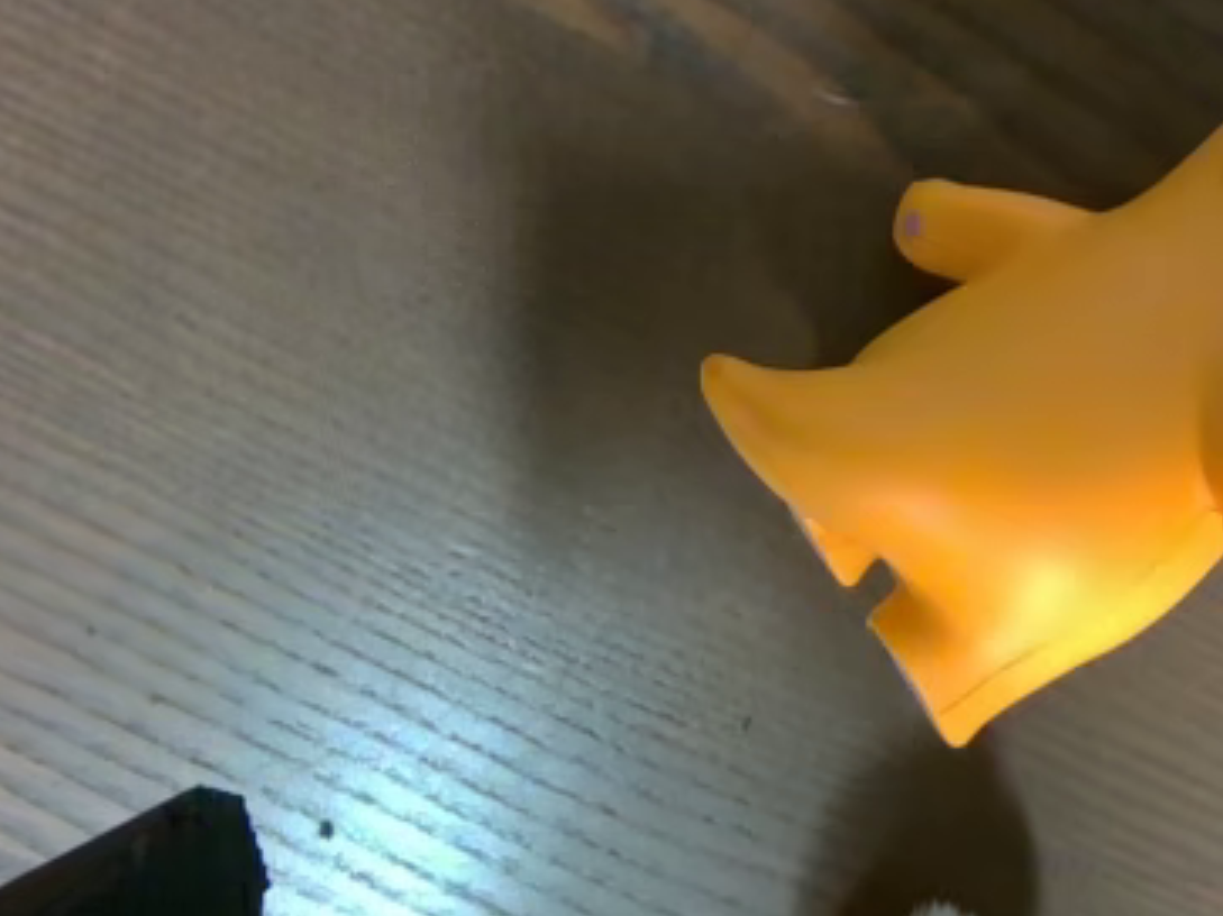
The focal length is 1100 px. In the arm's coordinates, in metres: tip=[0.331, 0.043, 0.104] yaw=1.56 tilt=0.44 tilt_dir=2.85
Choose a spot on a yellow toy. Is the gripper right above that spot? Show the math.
Yellow toy: at (1113, 419)
Spot straight below the gripper: (676, 621)
Offset right in the picture ~ 0.058 m
Offset up in the picture ~ 0.039 m
Picture right, in the arm's axes = (cos(yaw), sin(yaw)) = (cos(1.56), sin(1.56)) = (0.011, 1.000)
Picture up, in the arm's axes = (-sin(yaw), cos(yaw)) = (-1.000, 0.011)
Move = offset right * picture right + offset up * picture up = 0.058 * (0.011, 1.000) + 0.039 * (-1.000, 0.011) = (-0.038, 0.058) m
New position = tip + move = (0.331, 0.043) + (-0.038, 0.058) = (0.293, 0.101) m
Distance to move = sqrt((-0.038)**2 + 0.058**2) = 0.069 m
Lined up (within 0.02 m)? 0.069 >= 0.02, so no
